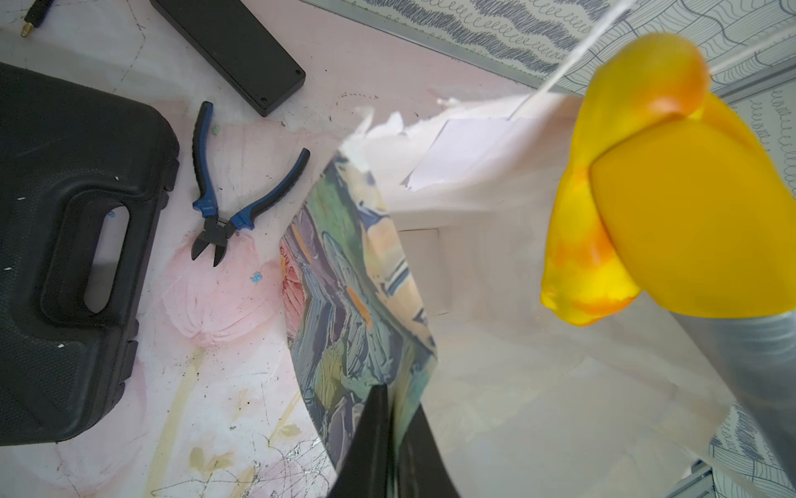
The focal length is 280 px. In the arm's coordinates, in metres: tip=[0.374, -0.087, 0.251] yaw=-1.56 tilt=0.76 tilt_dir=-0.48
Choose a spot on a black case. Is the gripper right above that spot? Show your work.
Black case: at (89, 147)
Spot straight below the gripper: (305, 330)
Offset right in the image ≈ -0.165 m
Offset up in the image ≈ 0.133 m
Image right, in the arm's axes = (cos(yaw), sin(yaw)) = (cos(-1.56), sin(-1.56)) = (0.011, -1.000)
Image up, in the arm's axes = (-sin(yaw), cos(yaw)) = (1.000, 0.011)
Move = offset right * image right + offset up * image up = -0.165 * (0.011, -1.000) + 0.133 * (1.000, 0.011) = (0.131, 0.166) m
New position = tip + move = (0.374, -0.087) + (0.131, 0.166) = (0.505, 0.079) m
Length of the move = sqrt(0.131^2 + 0.166^2) = 0.211 m
Lined up (within 0.02 m)? 0.211 >= 0.02, so no
